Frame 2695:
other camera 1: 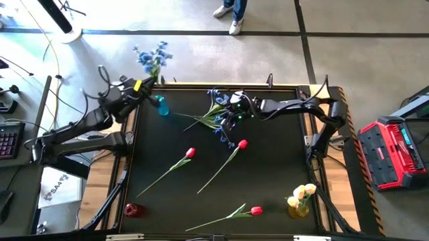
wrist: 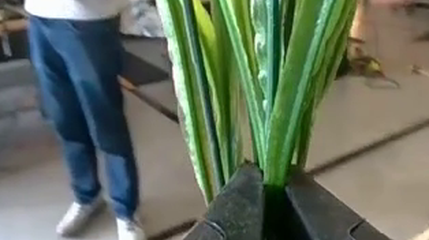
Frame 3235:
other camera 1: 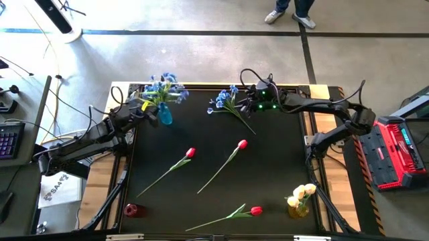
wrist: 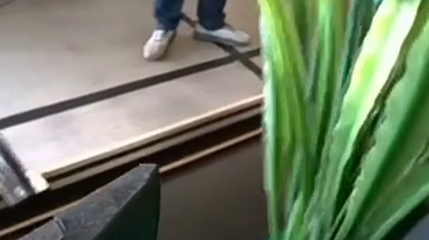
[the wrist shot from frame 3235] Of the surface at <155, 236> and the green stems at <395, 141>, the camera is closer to the green stems at <395, 141>.
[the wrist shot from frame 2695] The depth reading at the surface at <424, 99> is 333 centimetres.
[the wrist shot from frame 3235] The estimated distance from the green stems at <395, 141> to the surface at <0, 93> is 209 centimetres.
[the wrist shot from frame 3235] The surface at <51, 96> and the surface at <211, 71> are 76 centimetres apart.
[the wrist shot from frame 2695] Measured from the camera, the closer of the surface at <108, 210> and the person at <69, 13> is the person at <69, 13>.
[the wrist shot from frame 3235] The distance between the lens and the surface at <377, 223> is 9 centimetres.
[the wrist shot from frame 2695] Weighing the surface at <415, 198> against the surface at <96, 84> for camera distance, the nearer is the surface at <96, 84>.
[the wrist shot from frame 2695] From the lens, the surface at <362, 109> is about 325 centimetres away.
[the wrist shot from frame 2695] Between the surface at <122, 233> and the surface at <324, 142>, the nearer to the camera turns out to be the surface at <122, 233>.
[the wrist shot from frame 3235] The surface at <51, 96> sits 194 centimetres from the camera.
